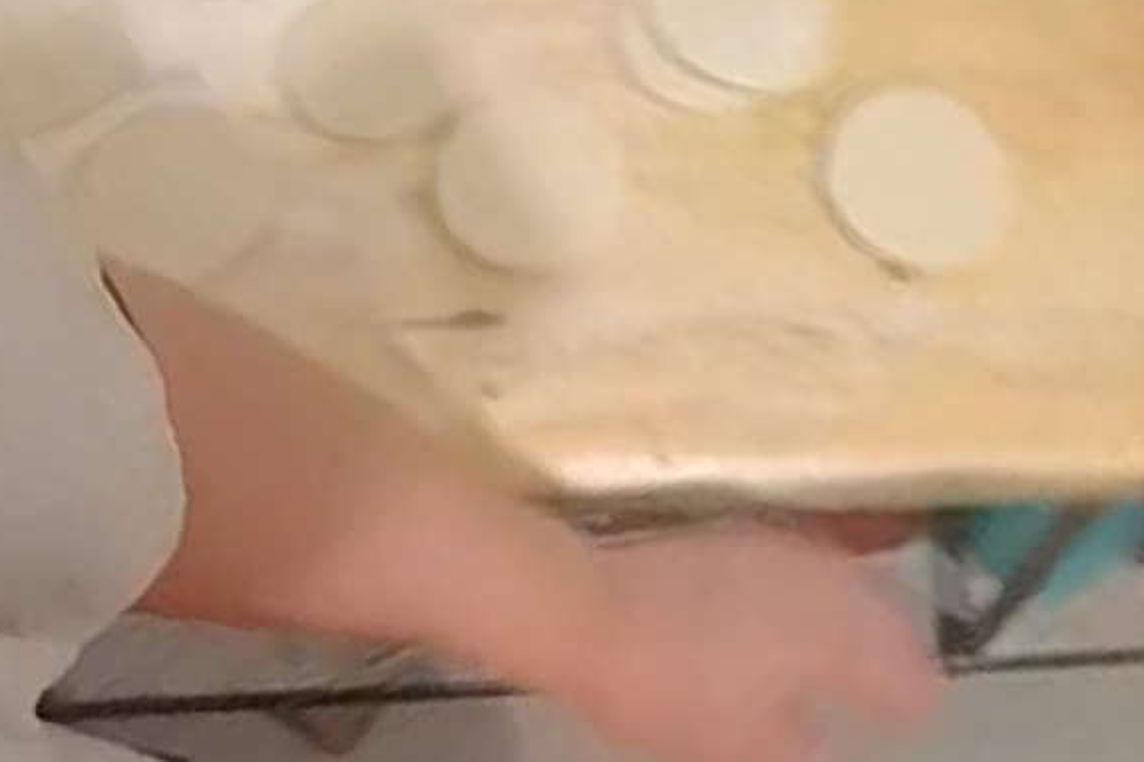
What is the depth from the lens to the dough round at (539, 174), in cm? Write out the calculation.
Edges: (433, 186), (622, 186)
Real size parallel to the image plane ≈ 8.8 cm
Size in pixels = 622 - 433 = 189 px
Focal length ≈ 1520 px
Distance = focal length * real size / size in pixels = 1520 * 8.8 / 189 = 70.8 cm
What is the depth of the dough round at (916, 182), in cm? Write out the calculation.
Edges: (819, 181), (1012, 181)
Real size parallel to the image plane ≈ 9.0 cm
Size in pixels = 1012 - 819 = 193 px
Distance = focal length * real size / size in pixels = 1520 * 9.0 / 193 = 70.9 cm
